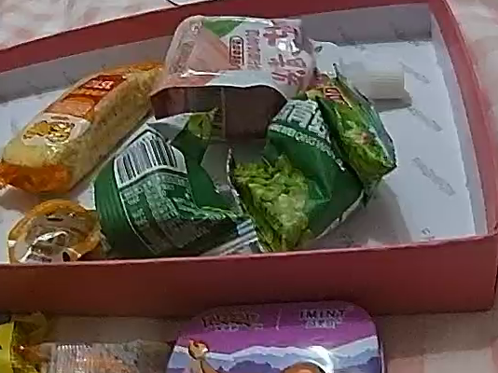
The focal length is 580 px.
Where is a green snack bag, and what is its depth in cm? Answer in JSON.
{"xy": [158, 200], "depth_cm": 17.0}
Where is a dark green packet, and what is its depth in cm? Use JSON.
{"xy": [297, 192], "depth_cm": 16.9}
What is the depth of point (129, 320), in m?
0.188
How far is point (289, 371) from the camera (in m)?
0.142
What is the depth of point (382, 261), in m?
0.138
